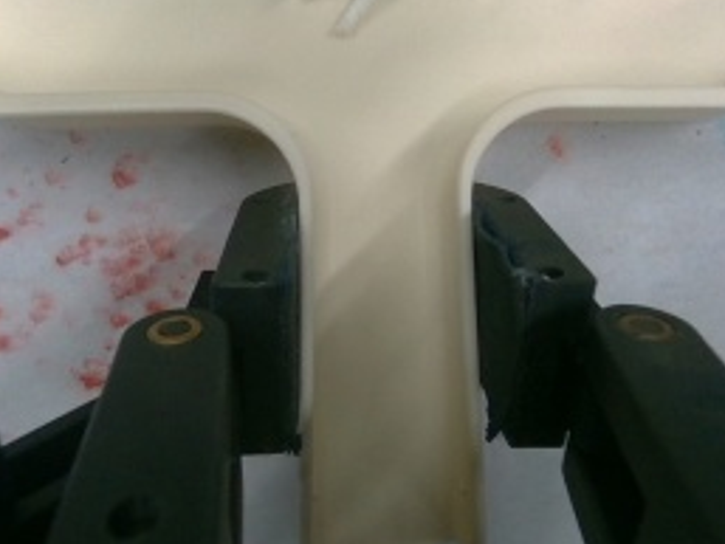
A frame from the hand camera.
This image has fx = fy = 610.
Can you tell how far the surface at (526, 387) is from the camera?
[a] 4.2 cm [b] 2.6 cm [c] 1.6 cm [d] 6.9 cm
d
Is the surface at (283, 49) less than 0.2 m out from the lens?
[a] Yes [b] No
a
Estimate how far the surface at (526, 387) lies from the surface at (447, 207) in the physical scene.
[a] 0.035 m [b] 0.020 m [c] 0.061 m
a
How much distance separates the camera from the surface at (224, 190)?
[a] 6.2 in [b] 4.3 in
b
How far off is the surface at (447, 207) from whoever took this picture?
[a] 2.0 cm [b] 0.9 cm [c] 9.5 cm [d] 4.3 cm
c
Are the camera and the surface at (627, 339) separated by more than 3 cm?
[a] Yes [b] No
a
